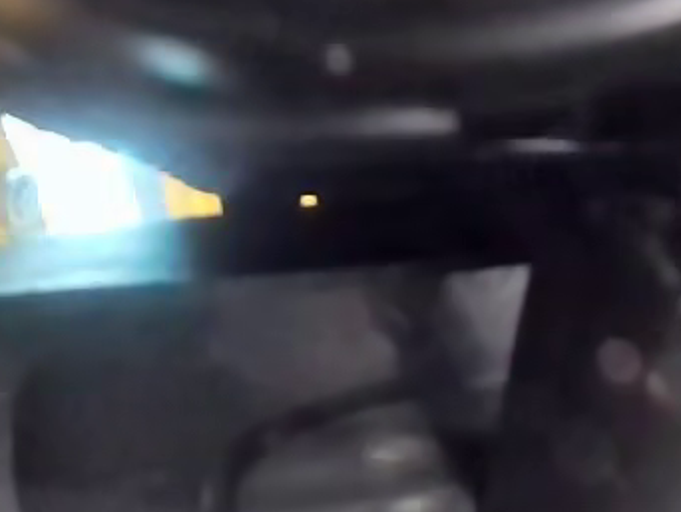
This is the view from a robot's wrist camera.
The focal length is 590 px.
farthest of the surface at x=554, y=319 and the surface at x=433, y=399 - the surface at x=433, y=399
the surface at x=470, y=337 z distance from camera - 10.4 cm
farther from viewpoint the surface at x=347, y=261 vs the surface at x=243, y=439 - the surface at x=243, y=439
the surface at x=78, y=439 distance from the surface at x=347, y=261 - 6.7 cm
